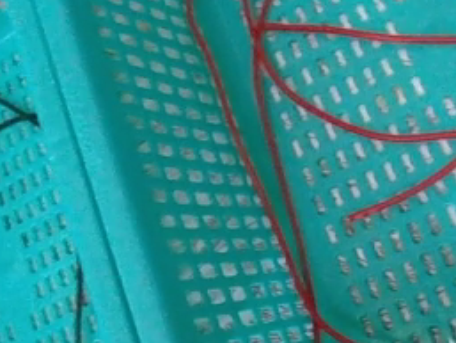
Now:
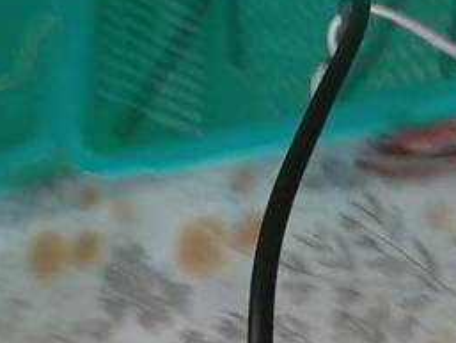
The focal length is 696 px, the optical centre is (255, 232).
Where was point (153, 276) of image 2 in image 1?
out of view
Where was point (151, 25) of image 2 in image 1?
out of view
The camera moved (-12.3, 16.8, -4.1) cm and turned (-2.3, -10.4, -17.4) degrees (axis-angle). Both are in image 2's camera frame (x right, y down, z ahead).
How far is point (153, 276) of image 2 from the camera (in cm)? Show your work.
Same point in image 1: out of view, so can't triangulate
Depth ≈ 48.0 cm
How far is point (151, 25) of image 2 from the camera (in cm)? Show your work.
Same point in image 1: out of view, so can't triangulate
Depth ≈ 44.9 cm
